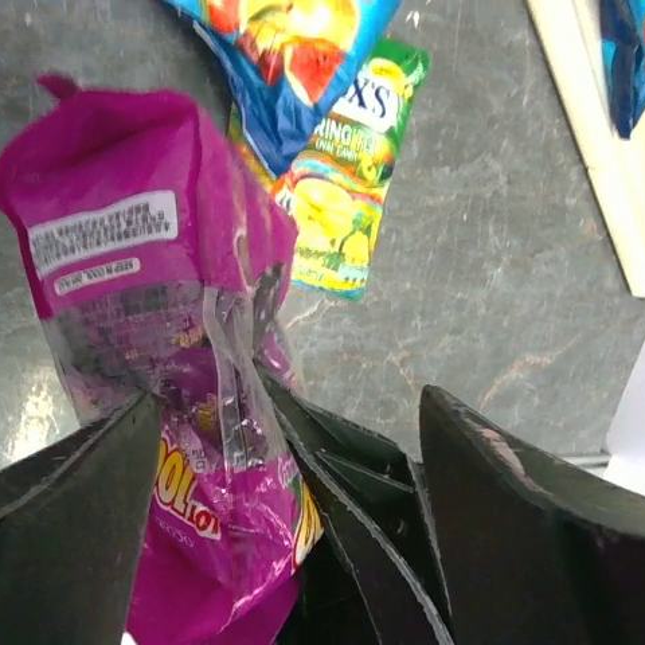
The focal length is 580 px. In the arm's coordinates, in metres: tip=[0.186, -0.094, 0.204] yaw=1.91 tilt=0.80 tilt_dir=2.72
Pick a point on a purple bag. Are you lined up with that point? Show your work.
Purple bag: pixel (157, 234)
Where the gripper would land if lowered vertically: (72, 259)
Gap right in the picture ~ -0.017 m, after correcting for the viewing angle (in raw pixels, the point is right of the landing spot)
Gap up in the picture ~ 0.039 m
Picture right, in the arm's axes = (cos(yaw), sin(yaw)) = (cos(1.91), sin(1.91)) = (-0.333, 0.943)
Picture up, in the arm's axes = (-sin(yaw), cos(yaw)) = (-0.943, -0.333)
Move = gap right * picture right + gap up * picture up = -0.017 * (-0.333, 0.943) + 0.039 * (-0.943, -0.333) = (-0.031, -0.029) m
Goal = tip + move = (0.186, -0.094) + (-0.031, -0.029) = (0.155, -0.123) m
Distance to move = sqrt((-0.031)**2 + (-0.029)**2) = 0.042 m
Lined up (within 0.02 m)? 0.042 >= 0.02, so no
